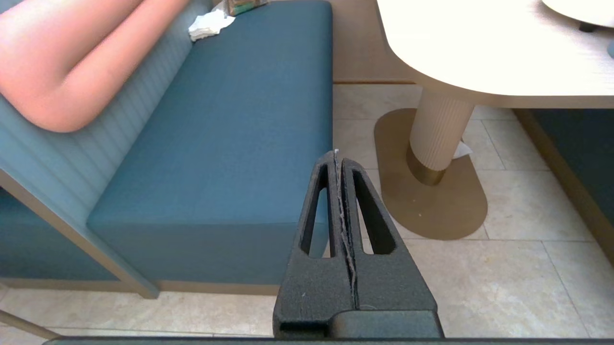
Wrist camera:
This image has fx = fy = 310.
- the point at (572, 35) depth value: 483 mm
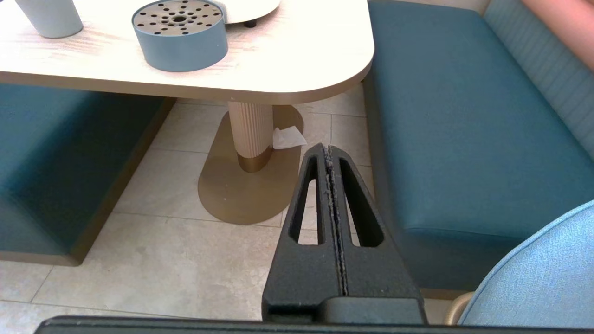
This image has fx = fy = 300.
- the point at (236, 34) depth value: 468 mm
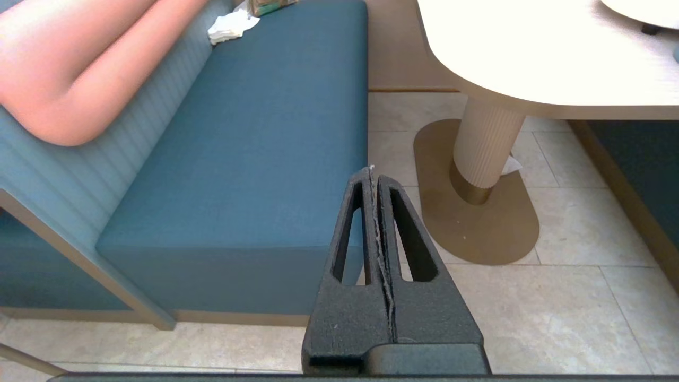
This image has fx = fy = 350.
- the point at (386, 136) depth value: 1534 mm
